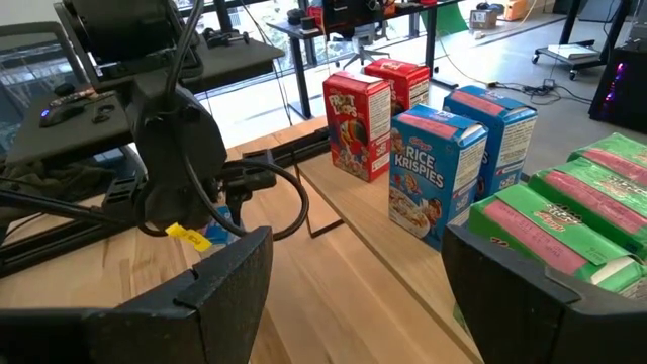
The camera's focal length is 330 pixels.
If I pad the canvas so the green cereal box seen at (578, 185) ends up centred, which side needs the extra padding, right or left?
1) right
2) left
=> 1
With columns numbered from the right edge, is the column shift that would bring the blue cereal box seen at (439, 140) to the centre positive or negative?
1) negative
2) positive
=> 2
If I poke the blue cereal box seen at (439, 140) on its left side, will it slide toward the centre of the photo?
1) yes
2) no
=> 2
